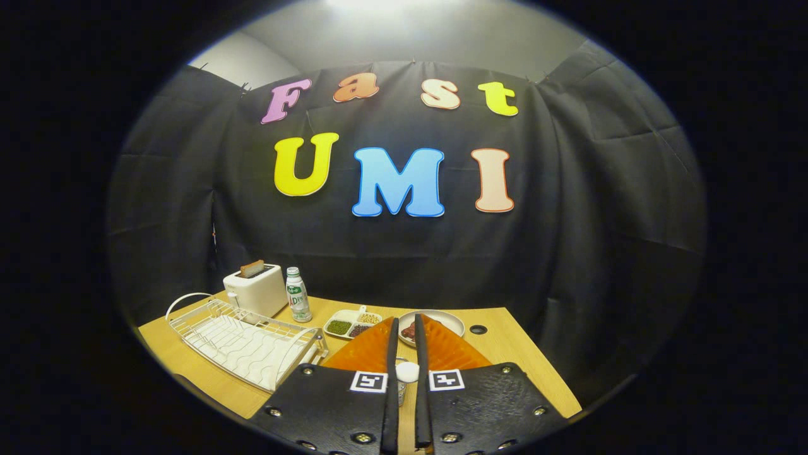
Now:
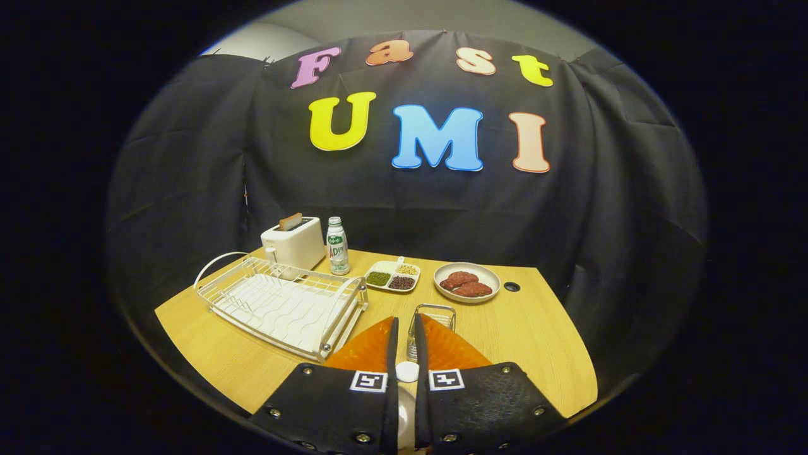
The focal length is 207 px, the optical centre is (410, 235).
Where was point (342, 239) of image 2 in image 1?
[301, 289]
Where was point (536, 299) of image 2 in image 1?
[505, 338]
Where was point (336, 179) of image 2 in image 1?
[298, 224]
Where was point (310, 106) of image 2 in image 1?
[276, 146]
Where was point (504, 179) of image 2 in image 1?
[467, 222]
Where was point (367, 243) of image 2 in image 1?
[330, 291]
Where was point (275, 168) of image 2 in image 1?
[242, 209]
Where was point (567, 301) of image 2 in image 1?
[541, 335]
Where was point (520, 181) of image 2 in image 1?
[483, 222]
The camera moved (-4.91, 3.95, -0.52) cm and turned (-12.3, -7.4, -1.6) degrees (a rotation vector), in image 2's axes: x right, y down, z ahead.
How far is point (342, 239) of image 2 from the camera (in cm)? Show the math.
In image 1: (301, 289)
Lens distortion: too large to triangulate
Depth by eye ≈ 58.5 cm
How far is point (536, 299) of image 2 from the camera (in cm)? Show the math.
In image 1: (505, 338)
Lens distortion: too large to triangulate
Depth by eye ≈ 49.3 cm
